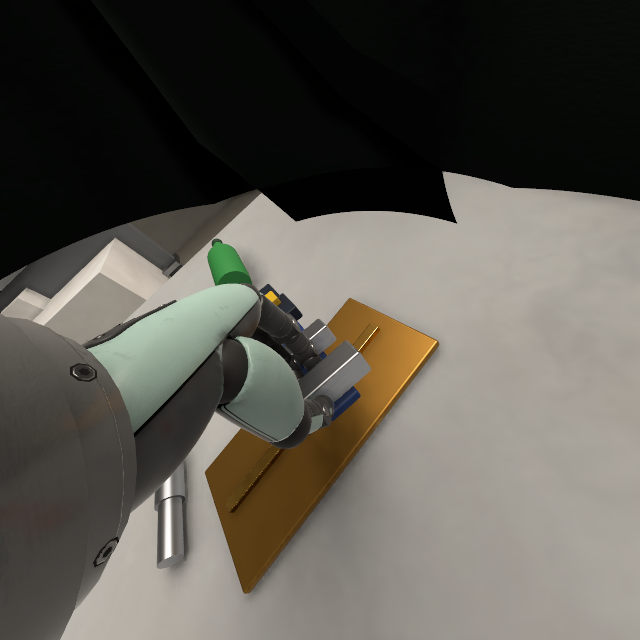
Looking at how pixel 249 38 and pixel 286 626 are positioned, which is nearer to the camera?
pixel 249 38

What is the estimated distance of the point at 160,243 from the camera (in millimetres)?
3985

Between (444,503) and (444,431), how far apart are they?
54 mm

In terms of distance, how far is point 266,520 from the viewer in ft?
0.858

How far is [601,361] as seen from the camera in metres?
0.202

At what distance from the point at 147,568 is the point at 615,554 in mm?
445

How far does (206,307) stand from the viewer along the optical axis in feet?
0.300

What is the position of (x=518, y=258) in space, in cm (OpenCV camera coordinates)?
(21.2, -6.6, 28.0)

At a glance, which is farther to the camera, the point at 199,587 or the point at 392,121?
the point at 199,587

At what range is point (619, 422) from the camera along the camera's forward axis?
0.593ft

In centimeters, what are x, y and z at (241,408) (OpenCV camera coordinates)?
(-2.6, 3.0, 8.8)

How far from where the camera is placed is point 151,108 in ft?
0.064

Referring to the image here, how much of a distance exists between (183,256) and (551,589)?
4.352 m

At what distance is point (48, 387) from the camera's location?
38 millimetres

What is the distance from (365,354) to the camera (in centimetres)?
30.4

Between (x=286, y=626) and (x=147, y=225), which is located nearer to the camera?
(x=286, y=626)

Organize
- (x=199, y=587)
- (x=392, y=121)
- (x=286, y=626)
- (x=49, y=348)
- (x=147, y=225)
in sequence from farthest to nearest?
(x=147, y=225), (x=199, y=587), (x=286, y=626), (x=49, y=348), (x=392, y=121)

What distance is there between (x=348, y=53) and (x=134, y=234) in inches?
121.85

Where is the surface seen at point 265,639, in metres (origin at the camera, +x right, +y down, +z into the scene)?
(-0.046, 0.267, 0.219)

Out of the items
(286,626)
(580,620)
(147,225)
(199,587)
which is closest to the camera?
(580,620)

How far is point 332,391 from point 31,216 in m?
0.175

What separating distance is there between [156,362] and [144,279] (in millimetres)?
2707

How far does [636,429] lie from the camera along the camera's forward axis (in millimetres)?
175
